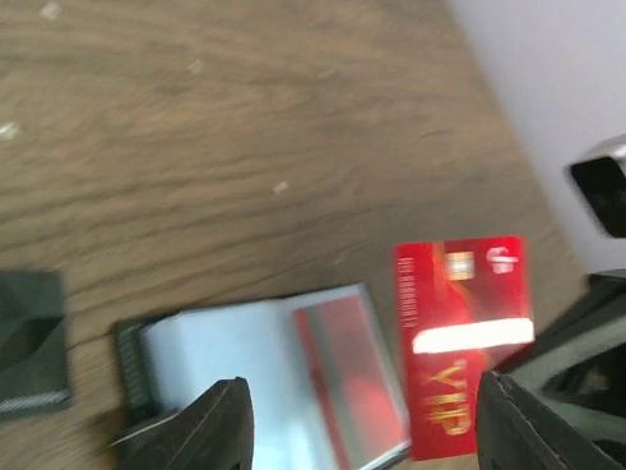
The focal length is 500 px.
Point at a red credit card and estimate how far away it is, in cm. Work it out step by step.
Pixel: (463, 290)
Opposite edges: (404, 352), (532, 340)
Apparent size = √((532 - 404)² + (352 - 340)²) = 129 px
Actual size ≈ 5.3 cm
Depth = focal length × actual size / apparent size = 500 × 5.3 / 129 = 20.5 cm
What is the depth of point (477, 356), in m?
0.20
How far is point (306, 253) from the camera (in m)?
0.30
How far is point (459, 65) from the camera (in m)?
0.61
